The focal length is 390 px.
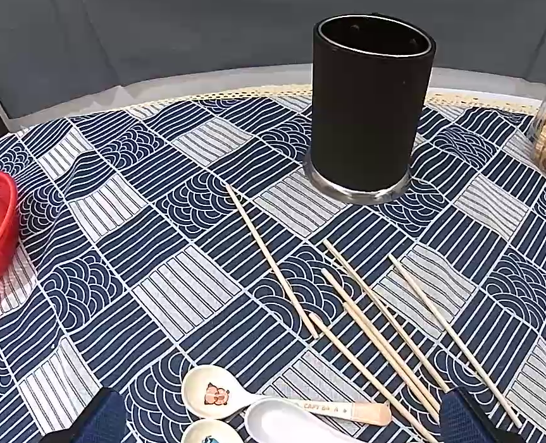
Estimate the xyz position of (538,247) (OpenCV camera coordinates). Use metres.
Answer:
(0.282, 0.017, 0.347)

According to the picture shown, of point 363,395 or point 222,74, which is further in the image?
point 222,74

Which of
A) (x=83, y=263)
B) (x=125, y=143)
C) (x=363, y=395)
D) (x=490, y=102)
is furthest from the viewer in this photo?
(x=490, y=102)

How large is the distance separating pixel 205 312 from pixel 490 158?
388mm

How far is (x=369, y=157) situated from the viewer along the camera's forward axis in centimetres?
35.2

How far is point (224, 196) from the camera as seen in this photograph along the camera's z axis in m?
0.405

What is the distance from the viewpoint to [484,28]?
500mm

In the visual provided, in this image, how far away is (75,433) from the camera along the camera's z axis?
0.077m

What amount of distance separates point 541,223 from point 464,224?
108 mm

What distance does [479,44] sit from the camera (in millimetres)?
525

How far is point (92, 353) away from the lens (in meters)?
0.297

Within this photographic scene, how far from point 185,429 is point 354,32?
0.382 m

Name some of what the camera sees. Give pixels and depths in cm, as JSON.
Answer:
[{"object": "matte black cylindrical utensil holder", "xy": [371, 108], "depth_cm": 31.2}]

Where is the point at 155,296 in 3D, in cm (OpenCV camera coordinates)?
(-10.4, 6.4, 33.2)

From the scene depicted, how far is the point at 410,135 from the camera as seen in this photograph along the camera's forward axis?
13.96 inches

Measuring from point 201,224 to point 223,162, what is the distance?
91 millimetres

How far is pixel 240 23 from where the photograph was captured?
0.517m

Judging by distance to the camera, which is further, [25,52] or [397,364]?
[25,52]
